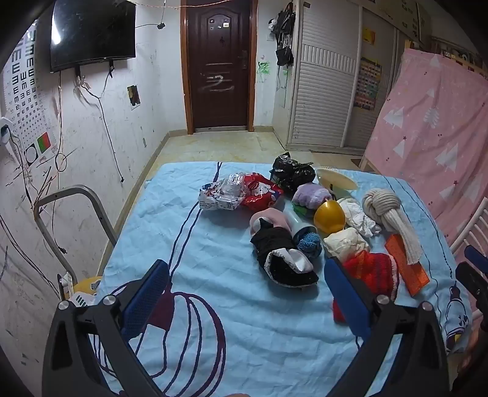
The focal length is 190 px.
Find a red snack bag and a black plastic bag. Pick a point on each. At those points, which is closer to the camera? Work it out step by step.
Red snack bag: at (263, 193), depth ≈ 24.1 cm
Black plastic bag: at (288, 173), depth ≈ 27.4 cm
Compare the depths: 24.1 < 27.4
Closer: red snack bag
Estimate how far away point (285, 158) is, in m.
0.278
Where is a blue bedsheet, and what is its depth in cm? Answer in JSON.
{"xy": [224, 331], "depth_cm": 14.2}
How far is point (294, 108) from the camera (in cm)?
169.4
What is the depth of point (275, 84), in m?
2.002
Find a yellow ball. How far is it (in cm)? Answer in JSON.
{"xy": [329, 218], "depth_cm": 21.0}
